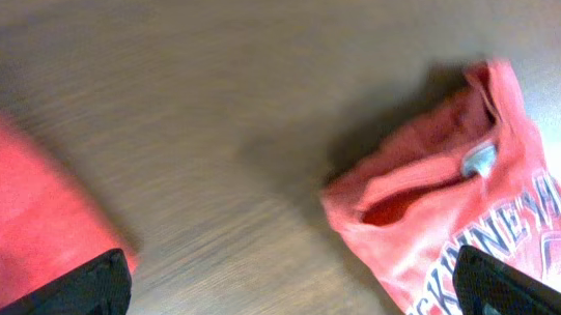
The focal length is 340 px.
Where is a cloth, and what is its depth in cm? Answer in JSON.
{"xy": [453, 188], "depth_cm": 26.1}
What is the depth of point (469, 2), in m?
0.342
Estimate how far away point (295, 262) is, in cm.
32.6
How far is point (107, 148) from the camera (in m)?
0.299
